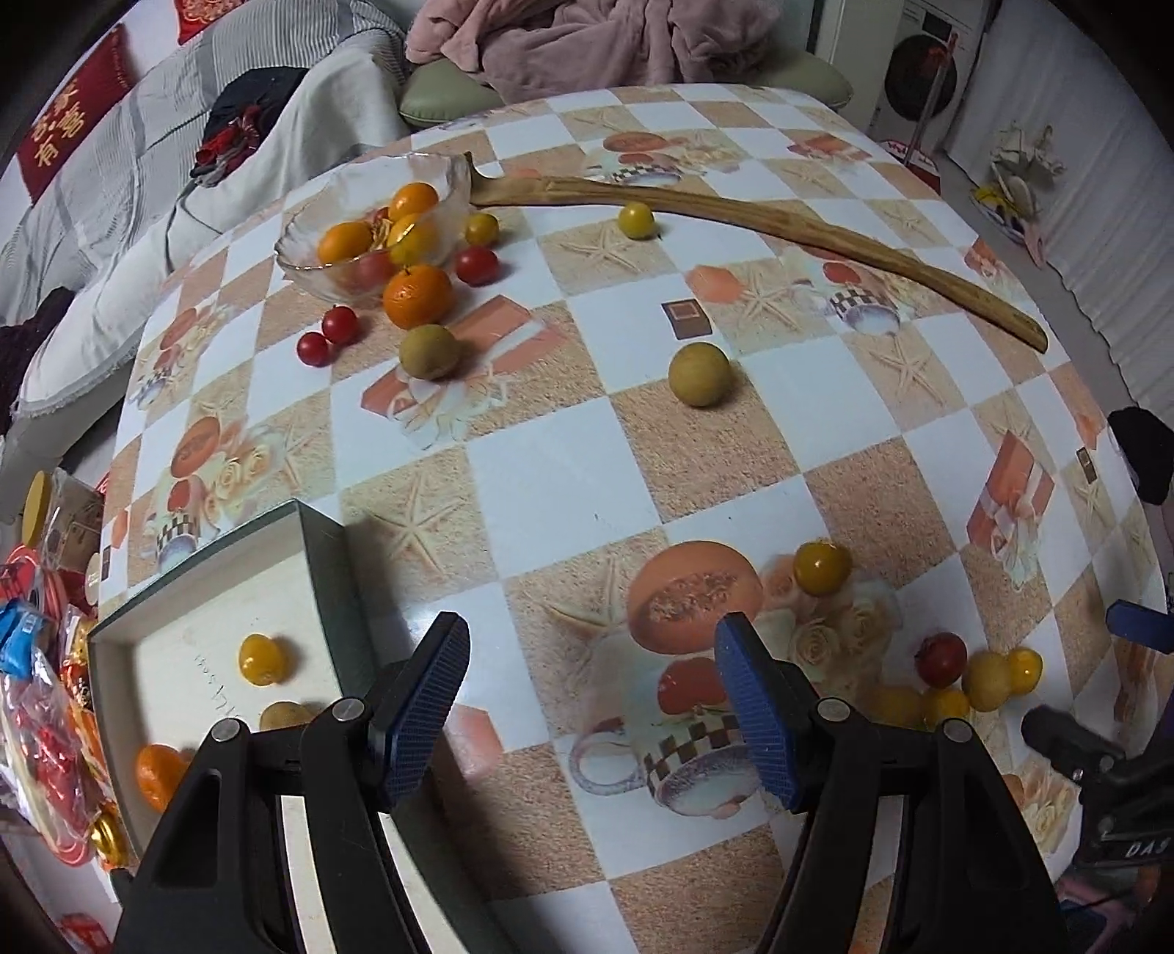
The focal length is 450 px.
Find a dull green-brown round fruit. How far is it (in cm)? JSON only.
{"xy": [698, 372], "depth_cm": 17.4}
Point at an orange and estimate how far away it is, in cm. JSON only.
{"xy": [417, 296], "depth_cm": 19.5}
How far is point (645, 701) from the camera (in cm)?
15.2
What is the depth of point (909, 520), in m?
0.169
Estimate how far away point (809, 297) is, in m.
0.214
